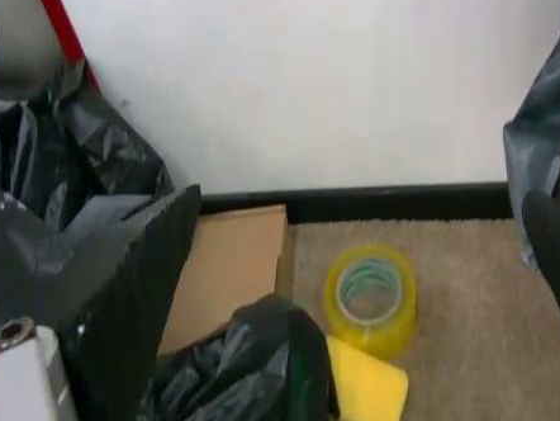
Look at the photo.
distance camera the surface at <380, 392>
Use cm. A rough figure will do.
46
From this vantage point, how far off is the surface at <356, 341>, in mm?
495
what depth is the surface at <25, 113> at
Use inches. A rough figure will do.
25
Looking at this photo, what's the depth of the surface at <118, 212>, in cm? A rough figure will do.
56
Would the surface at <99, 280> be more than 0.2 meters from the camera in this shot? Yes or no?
no
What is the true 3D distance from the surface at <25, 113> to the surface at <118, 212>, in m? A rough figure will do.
0.20
